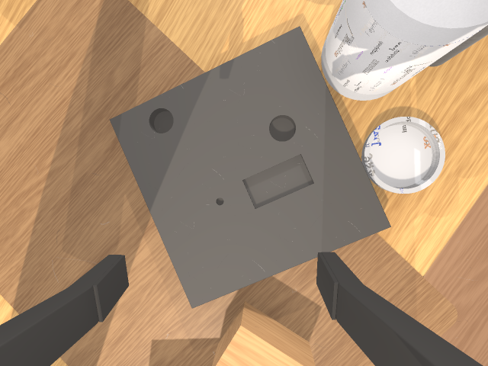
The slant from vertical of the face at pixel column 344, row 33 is 0°.
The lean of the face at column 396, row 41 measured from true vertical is 1°.
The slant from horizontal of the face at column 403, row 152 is 0°.
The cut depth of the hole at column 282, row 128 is 1 cm.
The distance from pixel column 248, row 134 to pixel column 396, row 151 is 12 cm.
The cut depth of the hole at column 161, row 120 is 1 cm.
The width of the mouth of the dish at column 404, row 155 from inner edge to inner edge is 5 cm.
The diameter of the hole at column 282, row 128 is 2 cm.
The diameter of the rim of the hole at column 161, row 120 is 2 cm.
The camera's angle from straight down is 5°.
